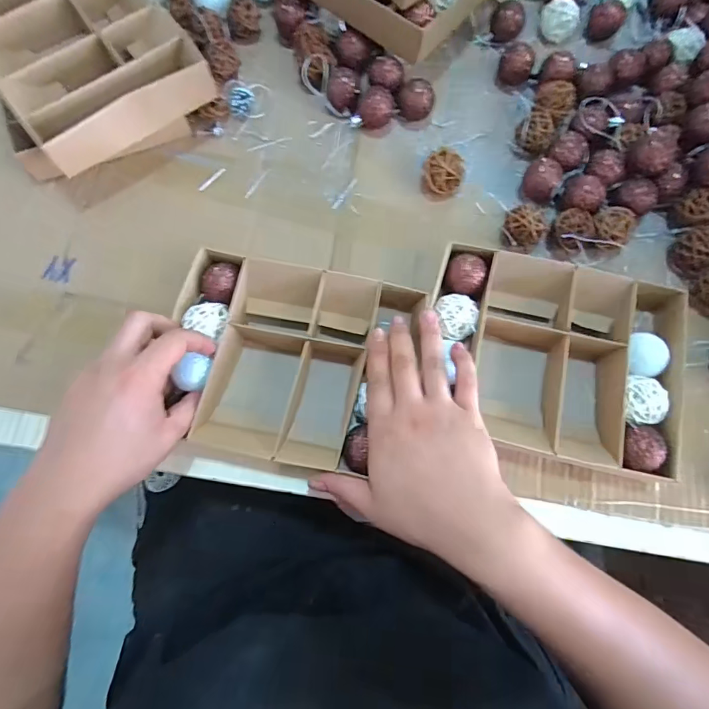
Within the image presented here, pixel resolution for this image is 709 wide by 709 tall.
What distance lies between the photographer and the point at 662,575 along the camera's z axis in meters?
0.635

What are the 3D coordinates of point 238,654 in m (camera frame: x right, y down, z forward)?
(-0.079, 0.205, 0.306)

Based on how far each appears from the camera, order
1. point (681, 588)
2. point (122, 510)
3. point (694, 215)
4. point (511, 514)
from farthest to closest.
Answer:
point (681, 588) > point (122, 510) > point (694, 215) > point (511, 514)

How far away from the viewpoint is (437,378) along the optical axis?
0.342 metres

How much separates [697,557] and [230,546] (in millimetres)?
420

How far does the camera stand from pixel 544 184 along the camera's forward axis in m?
0.430

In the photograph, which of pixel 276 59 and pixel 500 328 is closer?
pixel 500 328

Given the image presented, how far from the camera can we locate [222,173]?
1.532 ft

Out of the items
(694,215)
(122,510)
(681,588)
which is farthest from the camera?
(681,588)

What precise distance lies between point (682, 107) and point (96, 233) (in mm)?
589

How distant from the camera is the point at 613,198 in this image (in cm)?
44.1

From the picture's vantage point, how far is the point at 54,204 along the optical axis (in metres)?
0.450

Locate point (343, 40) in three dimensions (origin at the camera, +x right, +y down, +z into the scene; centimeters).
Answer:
(-1.2, -33.3, 47.5)

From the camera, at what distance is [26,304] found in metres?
0.419

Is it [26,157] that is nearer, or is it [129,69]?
[129,69]

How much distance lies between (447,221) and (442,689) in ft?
1.253

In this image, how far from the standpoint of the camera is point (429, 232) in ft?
1.457

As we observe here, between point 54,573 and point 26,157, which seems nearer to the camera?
point 54,573

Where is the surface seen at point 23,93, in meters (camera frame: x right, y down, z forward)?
(-0.293, -0.231, 0.397)

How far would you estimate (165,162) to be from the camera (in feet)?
1.544

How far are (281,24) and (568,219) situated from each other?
1.245ft

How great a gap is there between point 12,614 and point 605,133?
61.5 centimetres

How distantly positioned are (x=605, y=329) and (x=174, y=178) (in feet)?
1.471
